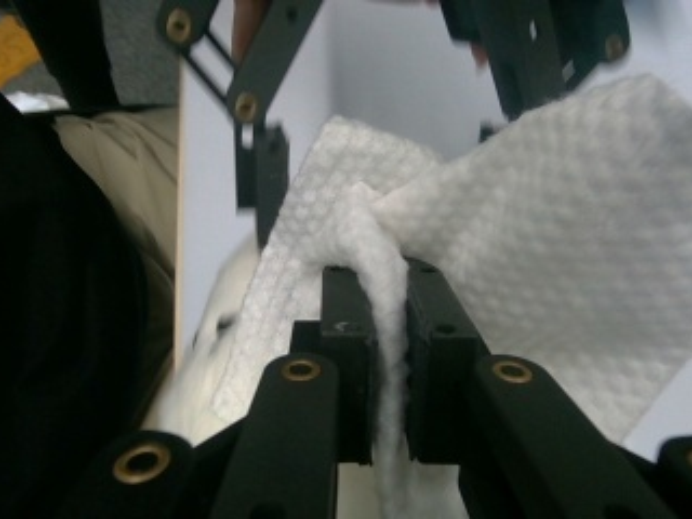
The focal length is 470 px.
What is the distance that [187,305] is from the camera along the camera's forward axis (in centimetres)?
23.8

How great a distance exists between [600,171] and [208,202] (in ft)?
0.67

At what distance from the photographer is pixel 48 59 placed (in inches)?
17.96

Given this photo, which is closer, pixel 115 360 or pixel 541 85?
pixel 541 85

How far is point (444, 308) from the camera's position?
0.277ft

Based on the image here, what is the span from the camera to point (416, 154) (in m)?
0.12

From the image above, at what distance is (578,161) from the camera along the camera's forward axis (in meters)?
0.09

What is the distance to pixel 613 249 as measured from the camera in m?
0.09

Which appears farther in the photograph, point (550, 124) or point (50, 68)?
point (50, 68)

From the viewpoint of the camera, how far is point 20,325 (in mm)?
254

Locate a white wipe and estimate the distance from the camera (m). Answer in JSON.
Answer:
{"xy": [520, 215], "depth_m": 0.098}

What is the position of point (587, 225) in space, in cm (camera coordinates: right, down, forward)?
(4.7, -0.7, 9.3)

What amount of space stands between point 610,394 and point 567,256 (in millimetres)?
35

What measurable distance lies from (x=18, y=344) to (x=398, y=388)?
0.831 feet

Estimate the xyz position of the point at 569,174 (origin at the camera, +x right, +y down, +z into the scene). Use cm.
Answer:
(4.3, -1.6, 9.2)

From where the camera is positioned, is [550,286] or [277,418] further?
[550,286]

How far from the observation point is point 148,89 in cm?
103.0

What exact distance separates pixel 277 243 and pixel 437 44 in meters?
0.22
